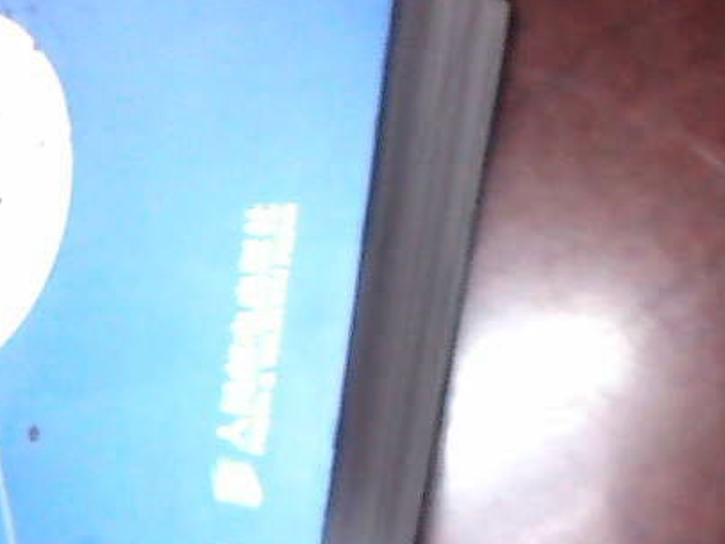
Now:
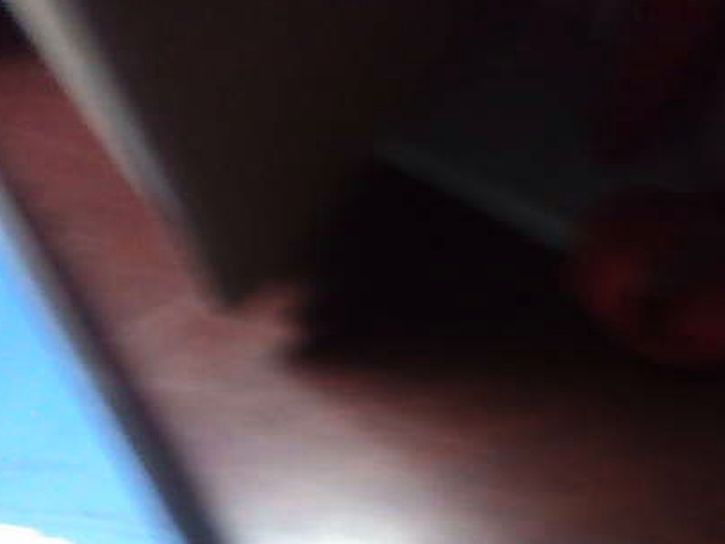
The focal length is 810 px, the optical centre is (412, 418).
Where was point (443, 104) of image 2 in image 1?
out of view
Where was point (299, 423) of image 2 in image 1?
out of view
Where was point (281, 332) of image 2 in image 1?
out of view
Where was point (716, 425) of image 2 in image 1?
out of view
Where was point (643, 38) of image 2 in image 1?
out of view
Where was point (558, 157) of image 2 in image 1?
out of view
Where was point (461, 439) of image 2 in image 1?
out of view
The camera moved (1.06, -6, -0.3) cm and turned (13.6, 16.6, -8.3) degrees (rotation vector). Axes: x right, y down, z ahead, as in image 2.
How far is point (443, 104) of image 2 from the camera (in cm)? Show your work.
In image 1: out of view, so can't triangulate
Depth ≈ 14.3 cm
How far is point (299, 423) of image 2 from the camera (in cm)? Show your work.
In image 1: out of view, so can't triangulate
Depth ≈ 13.6 cm
